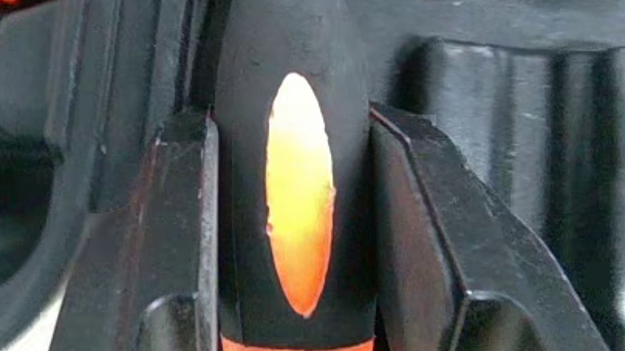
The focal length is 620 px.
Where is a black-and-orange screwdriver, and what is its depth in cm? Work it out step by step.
Position in the image: (293, 167)
Opposite edges: (219, 67), (364, 63)
Size in pixels = sqrt((364 - 219)^2 + (67 - 63)^2) = 145 px
True size: about 2.0 cm
Distance = focal length * true size / size in pixels = 620 * 2.0 / 145 = 8.6 cm
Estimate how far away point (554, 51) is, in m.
0.104
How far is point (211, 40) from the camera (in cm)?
10.7
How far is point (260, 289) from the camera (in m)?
0.080
